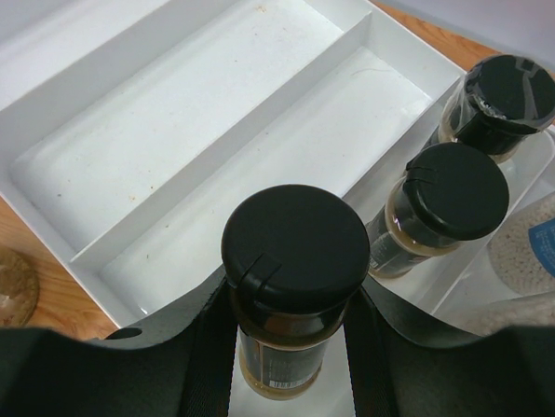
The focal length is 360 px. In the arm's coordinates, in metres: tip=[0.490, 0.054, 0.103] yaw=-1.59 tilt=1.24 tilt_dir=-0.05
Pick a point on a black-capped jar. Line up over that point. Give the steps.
Black-capped jar: at (506, 100)
Spot straight below the gripper: (291, 271)
Gap right in the image ~ 0.089 m
Gap up in the image ~ 0.068 m
Image right, in the arm's axes = (cos(yaw), sin(yaw)) = (cos(-1.59), sin(-1.59)) = (-0.019, -1.000)
Image up, in the arm's axes = (-sin(yaw), cos(yaw)) = (1.000, -0.019)
Move = gap right * image right + gap up * image up = 0.089 * (-0.019, -1.000) + 0.068 * (1.000, -0.019) = (0.066, -0.090) m
New position = tip + move = (0.490, 0.054) + (0.066, -0.090) = (0.556, -0.036) m
Distance to move = sqrt(0.066**2 + (-0.090)**2) = 0.112 m
Lined up already (within 0.02 m)? 0.112 >= 0.02, so no
